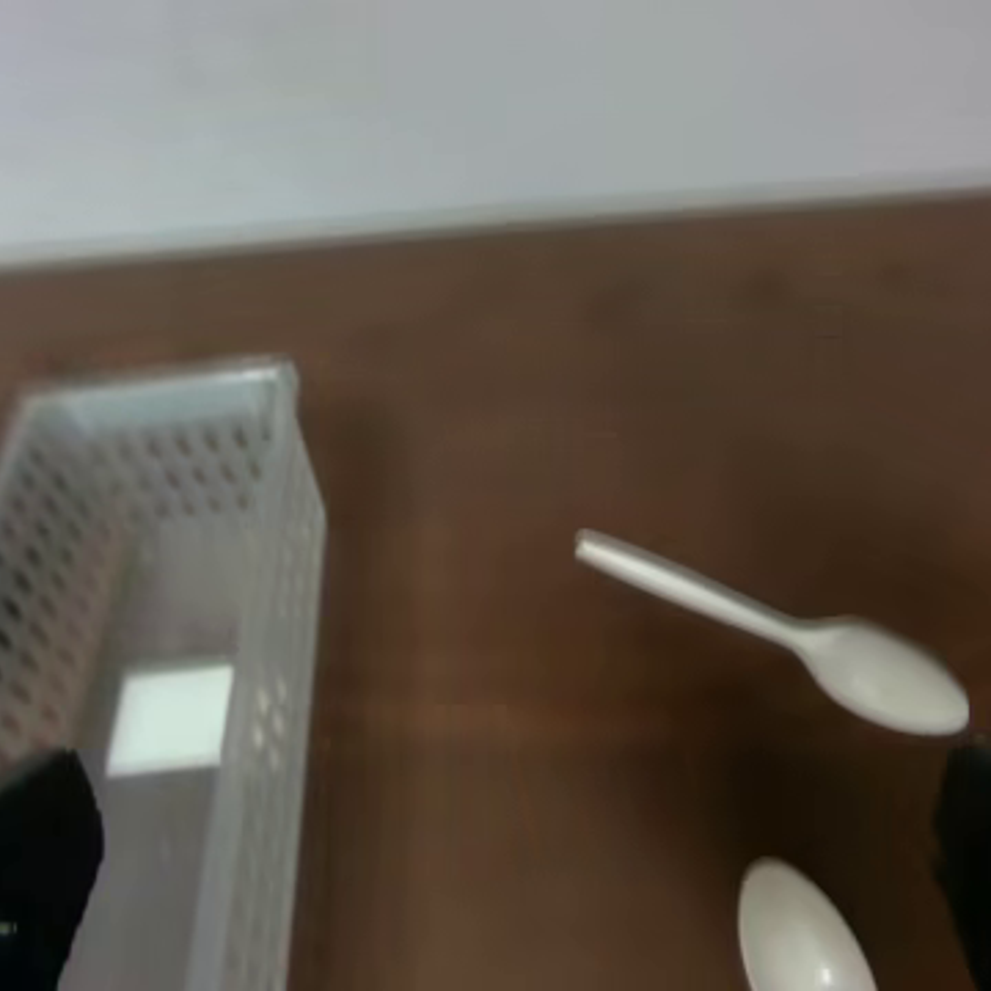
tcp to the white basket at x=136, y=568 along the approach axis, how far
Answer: 30.0 cm
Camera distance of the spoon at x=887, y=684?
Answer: 34.4 cm
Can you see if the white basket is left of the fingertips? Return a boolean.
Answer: true
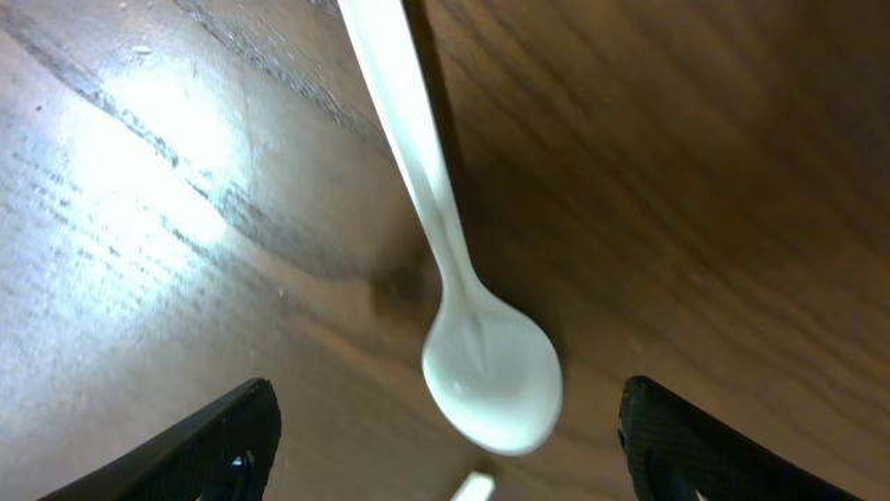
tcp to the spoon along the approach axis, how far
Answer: 3.4 cm
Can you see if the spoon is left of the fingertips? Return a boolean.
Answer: false
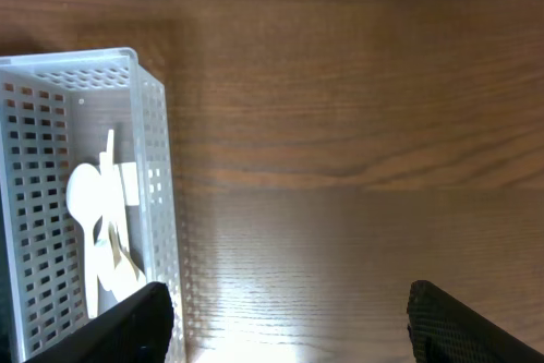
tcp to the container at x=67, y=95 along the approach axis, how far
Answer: 29.5 cm
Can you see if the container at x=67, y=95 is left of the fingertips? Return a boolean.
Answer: true
